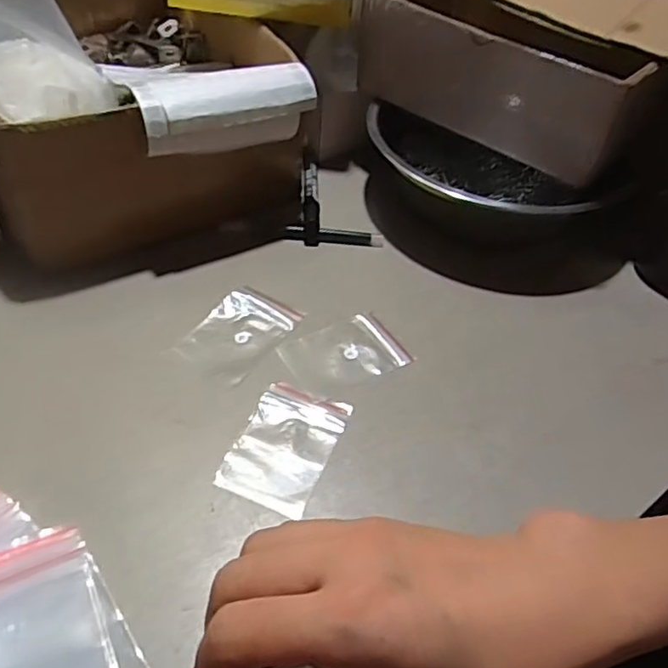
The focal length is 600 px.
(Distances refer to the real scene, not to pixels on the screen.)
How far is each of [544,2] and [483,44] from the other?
129mm

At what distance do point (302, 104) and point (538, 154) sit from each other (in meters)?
0.200

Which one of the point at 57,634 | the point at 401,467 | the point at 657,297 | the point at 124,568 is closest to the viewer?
the point at 57,634

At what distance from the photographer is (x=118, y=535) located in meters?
0.336

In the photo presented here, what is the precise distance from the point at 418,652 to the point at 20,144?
1.304 feet

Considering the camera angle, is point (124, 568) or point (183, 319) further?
point (183, 319)

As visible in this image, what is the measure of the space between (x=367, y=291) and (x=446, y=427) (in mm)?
140

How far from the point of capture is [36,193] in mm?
438

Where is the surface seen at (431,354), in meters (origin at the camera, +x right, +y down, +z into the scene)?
(0.073, 0.016, 0.451)

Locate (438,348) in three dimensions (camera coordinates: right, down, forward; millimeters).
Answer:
(79, 11, 454)

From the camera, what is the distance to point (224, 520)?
0.350m

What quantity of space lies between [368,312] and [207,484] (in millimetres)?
186

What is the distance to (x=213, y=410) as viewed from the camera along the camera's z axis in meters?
0.410

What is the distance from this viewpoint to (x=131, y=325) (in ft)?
1.482

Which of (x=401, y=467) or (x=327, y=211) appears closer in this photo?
(x=401, y=467)

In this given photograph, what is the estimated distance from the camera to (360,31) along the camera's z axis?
57.8cm

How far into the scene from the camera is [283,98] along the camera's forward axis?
0.486 metres

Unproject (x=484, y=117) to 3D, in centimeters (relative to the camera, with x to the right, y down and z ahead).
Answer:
(13.3, -18.9, 53.1)

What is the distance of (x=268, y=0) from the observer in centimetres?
56.8

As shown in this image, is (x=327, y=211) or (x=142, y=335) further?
(x=327, y=211)

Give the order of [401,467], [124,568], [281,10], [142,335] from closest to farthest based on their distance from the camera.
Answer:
[124,568] → [401,467] → [142,335] → [281,10]

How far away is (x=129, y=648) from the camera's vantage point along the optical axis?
294mm

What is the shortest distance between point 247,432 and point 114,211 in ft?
0.684
